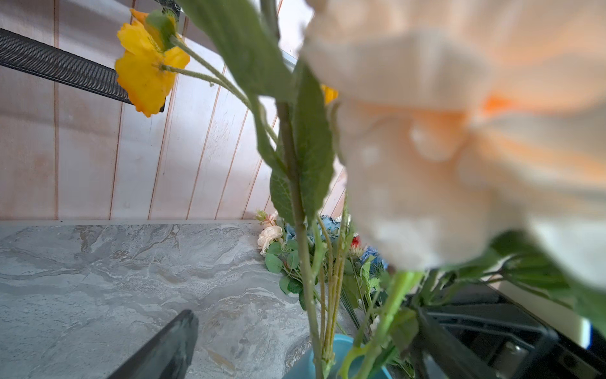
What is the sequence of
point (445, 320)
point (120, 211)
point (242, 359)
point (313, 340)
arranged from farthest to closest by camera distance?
point (120, 211) → point (242, 359) → point (445, 320) → point (313, 340)

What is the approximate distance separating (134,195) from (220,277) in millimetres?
236

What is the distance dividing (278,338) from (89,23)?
20.47 inches

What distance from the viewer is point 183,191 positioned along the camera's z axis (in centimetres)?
48.5

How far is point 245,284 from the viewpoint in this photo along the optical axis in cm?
42.3

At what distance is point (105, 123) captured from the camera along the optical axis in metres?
0.355

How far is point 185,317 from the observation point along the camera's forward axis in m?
0.084

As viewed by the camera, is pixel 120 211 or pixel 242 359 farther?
pixel 120 211

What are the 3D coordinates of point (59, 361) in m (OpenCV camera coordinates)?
(-0.271, 0.179, 0.230)

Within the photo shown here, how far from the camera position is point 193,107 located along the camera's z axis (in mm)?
417

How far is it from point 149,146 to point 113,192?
0.358 feet

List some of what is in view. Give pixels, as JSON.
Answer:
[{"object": "peach bloom", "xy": [448, 129]}]

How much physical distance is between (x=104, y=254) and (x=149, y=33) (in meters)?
0.361

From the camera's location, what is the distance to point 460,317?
5.64 inches

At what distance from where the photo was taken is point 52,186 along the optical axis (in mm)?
353

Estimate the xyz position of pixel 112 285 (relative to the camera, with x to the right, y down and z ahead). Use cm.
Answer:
(-28.5, 13.4, 31.6)

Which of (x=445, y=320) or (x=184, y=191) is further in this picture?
(x=184, y=191)

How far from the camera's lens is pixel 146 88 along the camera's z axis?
160 mm
